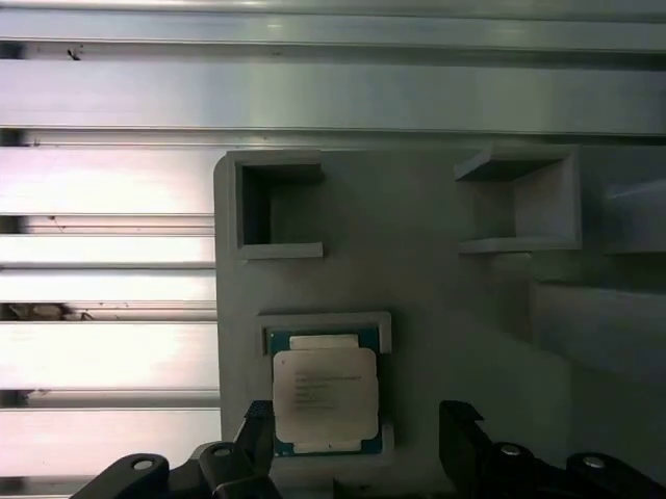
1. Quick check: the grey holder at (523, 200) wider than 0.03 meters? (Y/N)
Y
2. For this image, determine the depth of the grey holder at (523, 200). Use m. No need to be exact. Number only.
0.18
